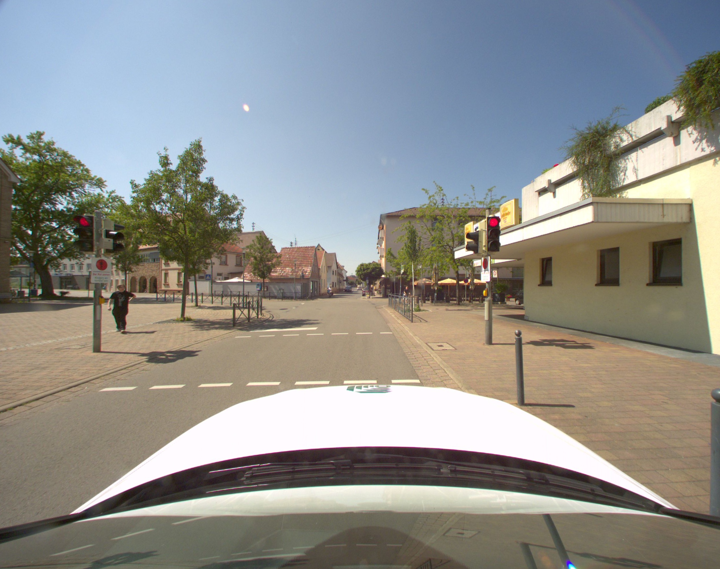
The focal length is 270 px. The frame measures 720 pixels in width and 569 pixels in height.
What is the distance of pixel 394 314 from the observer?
13.7 m

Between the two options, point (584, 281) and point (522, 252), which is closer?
point (584, 281)

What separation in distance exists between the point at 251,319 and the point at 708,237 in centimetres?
1462

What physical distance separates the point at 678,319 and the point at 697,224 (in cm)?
194

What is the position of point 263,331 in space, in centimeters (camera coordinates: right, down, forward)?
(-352, 168, 936)

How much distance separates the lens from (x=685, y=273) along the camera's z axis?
5647 millimetres

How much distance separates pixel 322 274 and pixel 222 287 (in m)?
15.6

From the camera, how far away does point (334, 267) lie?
61156mm

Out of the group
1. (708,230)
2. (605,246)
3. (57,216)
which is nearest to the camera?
(708,230)

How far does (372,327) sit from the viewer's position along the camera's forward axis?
9473mm

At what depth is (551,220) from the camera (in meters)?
6.62

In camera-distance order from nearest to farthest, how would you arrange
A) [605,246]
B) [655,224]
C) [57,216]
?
[655,224] < [605,246] < [57,216]

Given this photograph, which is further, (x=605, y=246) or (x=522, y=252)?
(x=522, y=252)

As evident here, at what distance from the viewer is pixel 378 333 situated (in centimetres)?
826

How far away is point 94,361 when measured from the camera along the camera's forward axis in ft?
18.3

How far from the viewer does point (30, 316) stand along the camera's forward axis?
12.8 meters

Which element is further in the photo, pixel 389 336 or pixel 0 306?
pixel 0 306

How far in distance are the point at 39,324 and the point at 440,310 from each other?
17.6m

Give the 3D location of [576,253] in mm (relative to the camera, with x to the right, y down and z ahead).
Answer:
(6583, -904, 8375)

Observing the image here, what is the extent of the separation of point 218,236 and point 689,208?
1359 centimetres

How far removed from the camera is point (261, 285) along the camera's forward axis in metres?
35.0

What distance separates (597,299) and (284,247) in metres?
40.5

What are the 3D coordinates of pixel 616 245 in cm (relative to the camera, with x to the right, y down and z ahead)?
(664, -98, 711)
